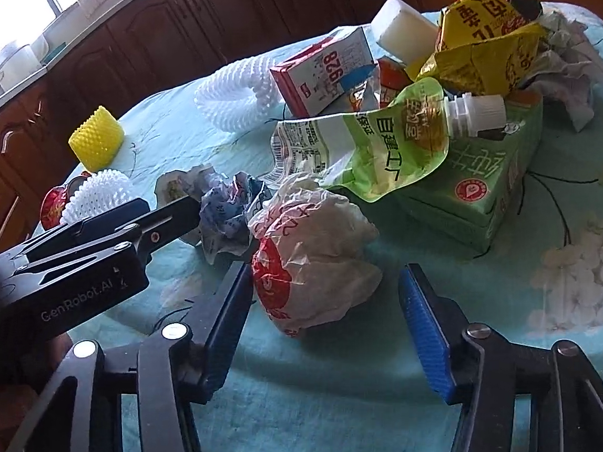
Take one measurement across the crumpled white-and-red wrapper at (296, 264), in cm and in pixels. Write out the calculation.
Actual size ≈ 5.0 cm
Opposite edges: (259, 298), (359, 209)
Apparent size = √((359 − 259)² + (298 − 209)²) = 134 px
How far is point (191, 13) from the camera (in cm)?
110.3
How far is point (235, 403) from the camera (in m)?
0.114
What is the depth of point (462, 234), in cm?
12.7
